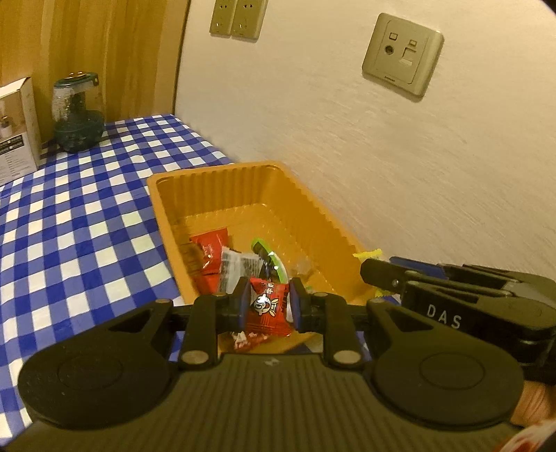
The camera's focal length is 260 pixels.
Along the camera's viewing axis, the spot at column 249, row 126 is 46.2 cm out.
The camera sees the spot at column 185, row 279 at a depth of 22.0 cm.
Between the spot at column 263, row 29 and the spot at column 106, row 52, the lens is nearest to the spot at column 263, row 29.
